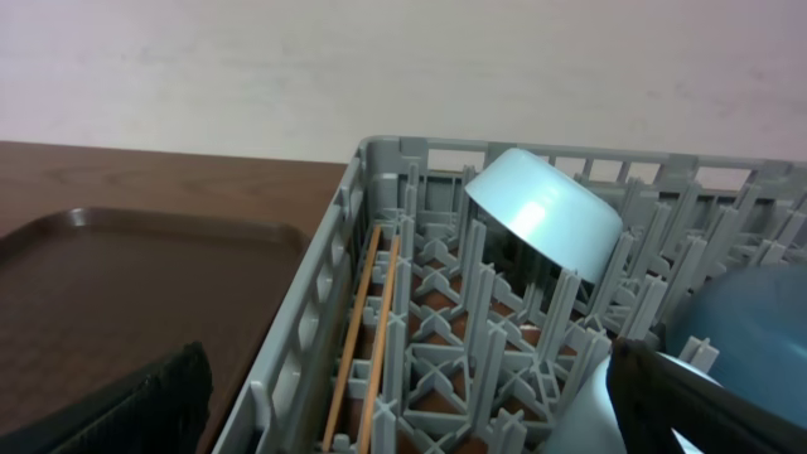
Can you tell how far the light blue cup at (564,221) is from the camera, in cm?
25.7 centimetres
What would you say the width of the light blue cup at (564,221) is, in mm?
52 millimetres
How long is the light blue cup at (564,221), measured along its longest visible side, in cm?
10.0 centimetres
